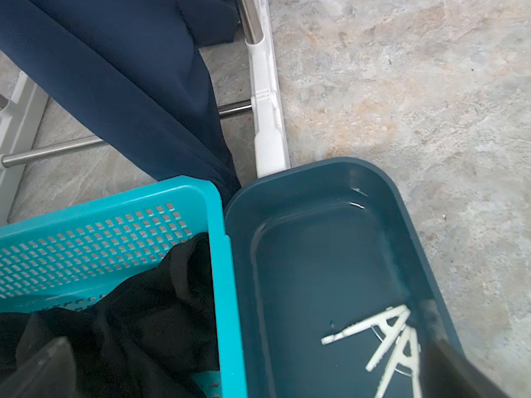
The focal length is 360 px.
how far r the fingers from the dark blue bin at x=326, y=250
[A] 28.2 cm
[B] 14.0 cm
A
how far till the fingertips are even with the teal basket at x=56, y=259
[A] 8.6 cm
[B] 14.1 cm
[C] 23.2 cm
C
